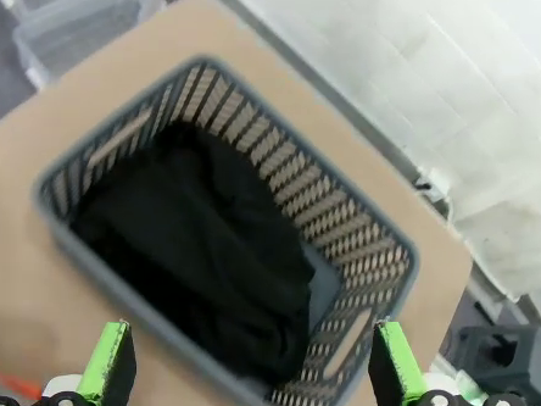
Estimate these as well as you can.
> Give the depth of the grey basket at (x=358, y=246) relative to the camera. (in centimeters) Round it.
Approx. 47 centimeters
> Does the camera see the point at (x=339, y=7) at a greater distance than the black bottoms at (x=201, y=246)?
Yes
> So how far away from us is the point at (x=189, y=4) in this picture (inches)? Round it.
Approx. 23 inches
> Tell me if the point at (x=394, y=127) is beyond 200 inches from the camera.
No
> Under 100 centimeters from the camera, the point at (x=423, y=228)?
Yes
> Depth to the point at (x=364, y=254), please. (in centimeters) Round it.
Approx. 48 centimeters
